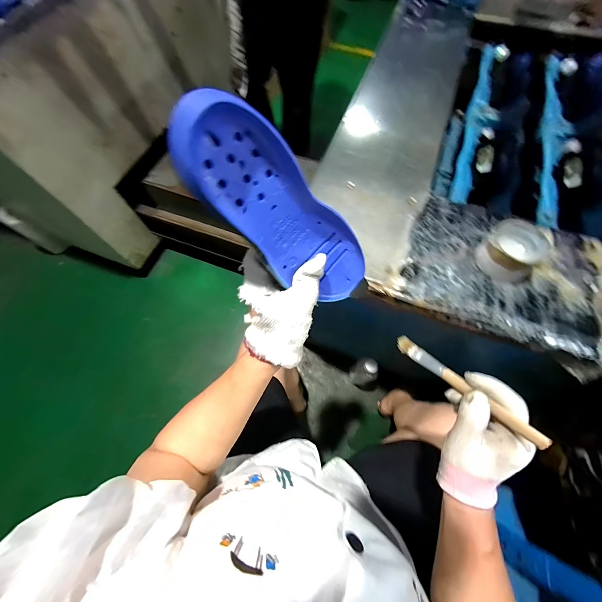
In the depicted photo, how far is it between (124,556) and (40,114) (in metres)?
0.926

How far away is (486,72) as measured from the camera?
2.290ft

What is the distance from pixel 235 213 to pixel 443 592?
0.414 m

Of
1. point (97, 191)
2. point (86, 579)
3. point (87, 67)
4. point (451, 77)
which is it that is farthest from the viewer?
point (97, 191)

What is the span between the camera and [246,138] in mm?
190

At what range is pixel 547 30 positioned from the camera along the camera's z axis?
700mm

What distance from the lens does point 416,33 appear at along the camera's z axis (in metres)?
0.827

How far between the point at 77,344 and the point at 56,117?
826mm

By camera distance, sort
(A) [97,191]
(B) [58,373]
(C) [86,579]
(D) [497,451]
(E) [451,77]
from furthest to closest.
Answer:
(B) [58,373] → (A) [97,191] → (E) [451,77] → (D) [497,451] → (C) [86,579]

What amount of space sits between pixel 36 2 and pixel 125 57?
0.752 feet

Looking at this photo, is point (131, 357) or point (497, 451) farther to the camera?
point (131, 357)

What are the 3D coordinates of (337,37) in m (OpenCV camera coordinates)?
(0.208, -1.492, 1.513)

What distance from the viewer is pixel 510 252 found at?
17.15 inches

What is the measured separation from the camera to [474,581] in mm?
252

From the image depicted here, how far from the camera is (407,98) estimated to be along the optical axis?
618 millimetres

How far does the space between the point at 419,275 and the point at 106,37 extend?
1005mm

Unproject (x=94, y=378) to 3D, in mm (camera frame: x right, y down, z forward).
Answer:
(-951, 357, 1230)

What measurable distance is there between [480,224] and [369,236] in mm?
203

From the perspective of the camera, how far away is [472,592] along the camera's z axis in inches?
9.85

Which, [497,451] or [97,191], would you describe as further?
[97,191]

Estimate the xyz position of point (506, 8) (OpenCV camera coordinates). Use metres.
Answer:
(0.533, -0.758, 0.693)

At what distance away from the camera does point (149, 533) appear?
175 mm

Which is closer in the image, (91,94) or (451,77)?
(451,77)
